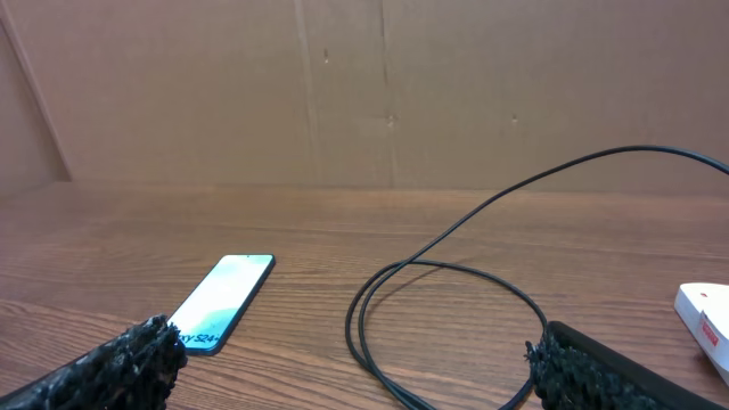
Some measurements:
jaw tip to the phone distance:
337 millimetres.
